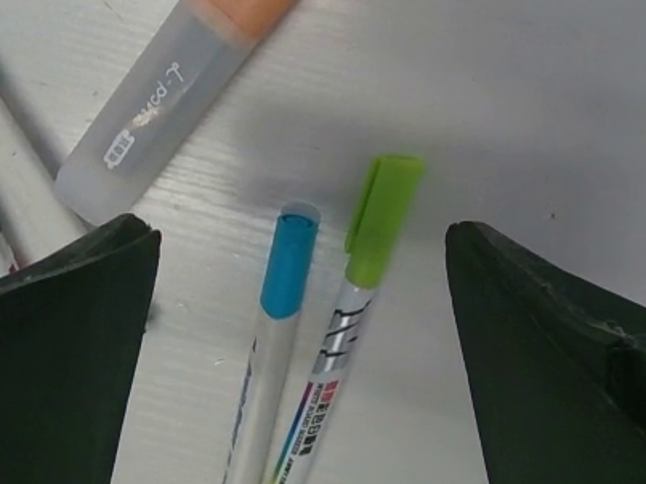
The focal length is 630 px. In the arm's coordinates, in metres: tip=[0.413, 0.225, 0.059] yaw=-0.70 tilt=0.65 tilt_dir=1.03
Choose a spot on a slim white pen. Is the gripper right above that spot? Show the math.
Slim white pen: at (298, 220)
Where the gripper would land: (319, 180)
Gap right in the picture ~ -0.005 m
Gap up in the picture ~ -0.012 m
Picture right, in the arm's axes = (cos(yaw), sin(yaw)) = (cos(-0.70), sin(-0.70)) = (0.765, -0.644)
Picture up, in the arm's axes = (-sin(yaw), cos(yaw)) = (0.644, 0.765)
Move = gap right * picture right + gap up * picture up = -0.005 * (0.765, -0.644) + (-0.012) * (0.644, 0.765) = (-0.012, -0.006) m
New position = tip + move = (0.413, 0.225) + (-0.012, -0.006) = (0.401, 0.219) m
Distance to move = sqrt((-0.012)**2 + (-0.006)**2) = 0.013 m
Lined up (within 0.02 m)? 0.013 < 0.02, so yes
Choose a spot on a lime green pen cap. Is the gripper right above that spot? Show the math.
Lime green pen cap: at (395, 175)
Where the gripper would land: (319, 180)
Gap right in the picture ~ 0.023 m
Gap up in the picture ~ 0.005 m
Picture right, in the arm's axes = (cos(yaw), sin(yaw)) = (cos(-0.70), sin(-0.70)) = (0.765, -0.644)
Picture up, in the arm's axes = (-sin(yaw), cos(yaw)) = (0.644, 0.765)
Move = gap right * picture right + gap up * picture up = 0.023 * (0.765, -0.644) + 0.005 * (0.644, 0.765) = (0.021, -0.011) m
New position = tip + move = (0.413, 0.225) + (0.021, -0.011) = (0.434, 0.214) m
Distance to move = sqrt(0.021**2 + (-0.011)**2) = 0.024 m
Lined up (within 0.02 m)? 0.024 >= 0.02, so no
